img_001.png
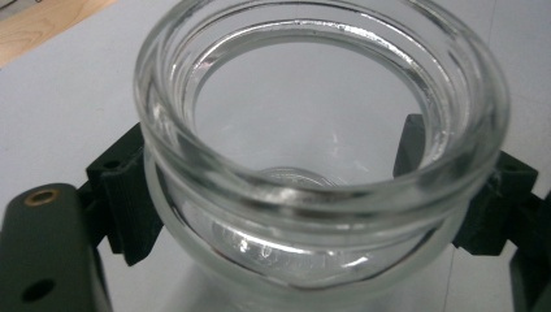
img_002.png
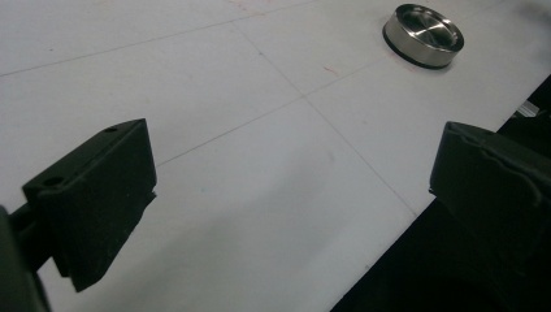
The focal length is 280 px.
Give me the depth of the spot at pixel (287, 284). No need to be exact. About 0.13 m.
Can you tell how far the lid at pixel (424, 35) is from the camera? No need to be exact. About 0.25 m.
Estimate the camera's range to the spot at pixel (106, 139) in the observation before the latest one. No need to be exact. About 0.16 m.
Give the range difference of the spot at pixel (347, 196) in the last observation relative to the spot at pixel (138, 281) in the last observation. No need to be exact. About 0.05 m.
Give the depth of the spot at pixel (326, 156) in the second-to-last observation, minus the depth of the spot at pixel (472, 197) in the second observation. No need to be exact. 0.10 m.
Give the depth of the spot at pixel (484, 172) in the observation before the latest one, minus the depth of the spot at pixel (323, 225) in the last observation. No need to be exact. -0.08 m.
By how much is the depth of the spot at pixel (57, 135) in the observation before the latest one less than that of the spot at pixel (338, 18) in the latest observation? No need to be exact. 0.11 m.
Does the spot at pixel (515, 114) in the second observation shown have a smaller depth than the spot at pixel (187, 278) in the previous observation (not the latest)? No.
